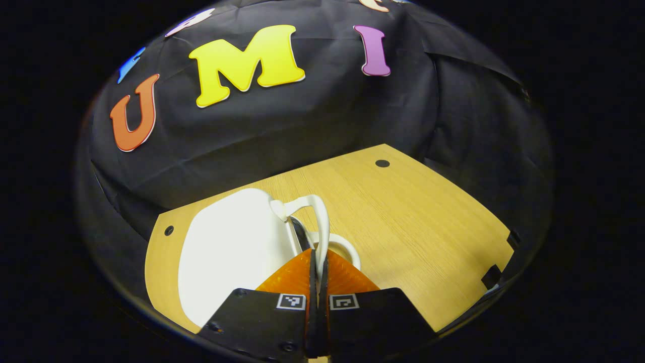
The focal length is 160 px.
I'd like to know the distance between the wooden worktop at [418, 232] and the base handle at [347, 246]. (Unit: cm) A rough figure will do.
20 cm or so.

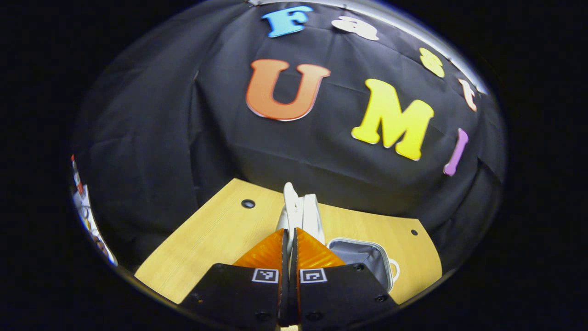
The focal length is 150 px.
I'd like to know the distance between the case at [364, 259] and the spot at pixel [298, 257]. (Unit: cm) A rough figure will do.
44 cm or so.

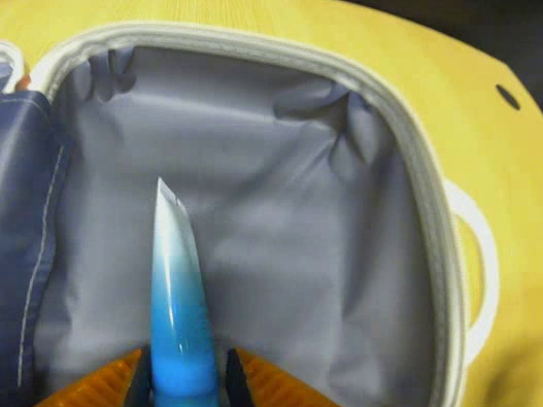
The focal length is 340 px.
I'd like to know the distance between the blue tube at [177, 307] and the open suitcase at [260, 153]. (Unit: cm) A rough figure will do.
12 cm or so.

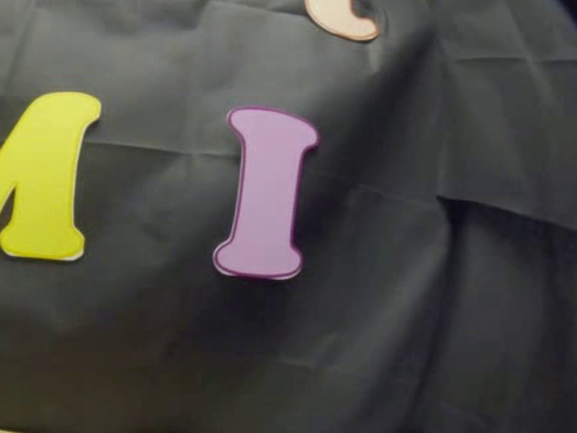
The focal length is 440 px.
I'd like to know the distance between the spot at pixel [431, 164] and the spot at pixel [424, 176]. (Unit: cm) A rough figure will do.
4 cm or so.

